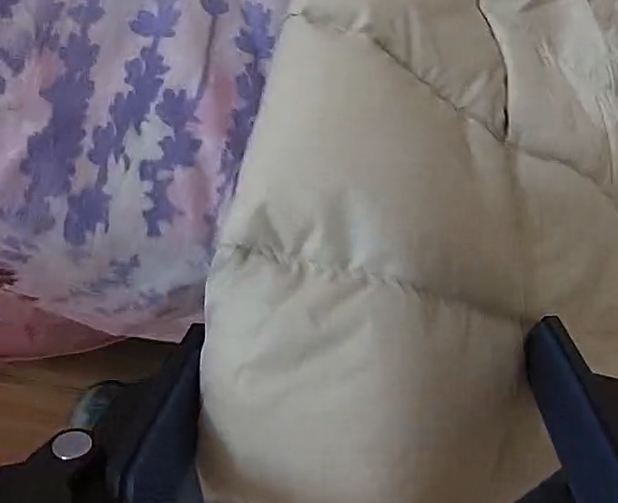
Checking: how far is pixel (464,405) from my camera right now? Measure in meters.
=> ~0.103 m
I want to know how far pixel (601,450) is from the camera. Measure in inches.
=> ~3.0 in
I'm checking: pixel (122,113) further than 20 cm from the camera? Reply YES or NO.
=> NO
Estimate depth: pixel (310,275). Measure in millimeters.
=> ~94 mm
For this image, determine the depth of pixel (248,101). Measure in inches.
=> ~4.4 in
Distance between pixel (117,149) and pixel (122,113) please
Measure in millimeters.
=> ~8 mm
